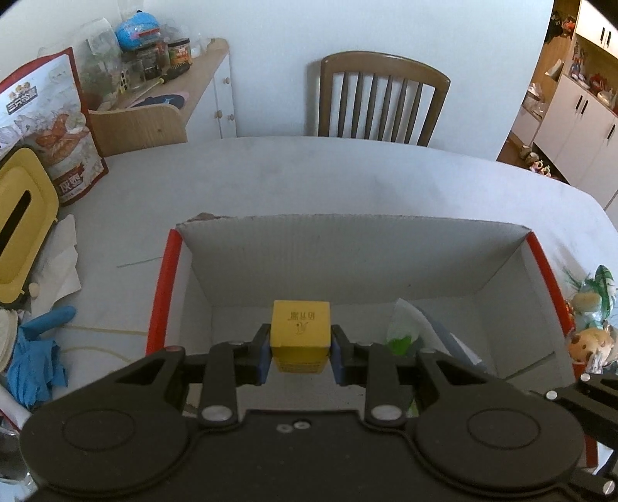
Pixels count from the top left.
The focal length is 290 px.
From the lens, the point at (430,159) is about 400mm away.
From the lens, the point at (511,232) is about 181mm away.
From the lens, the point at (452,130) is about 942mm away.
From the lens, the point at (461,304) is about 247mm away.
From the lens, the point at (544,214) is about 371mm away.
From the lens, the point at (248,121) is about 915mm away.
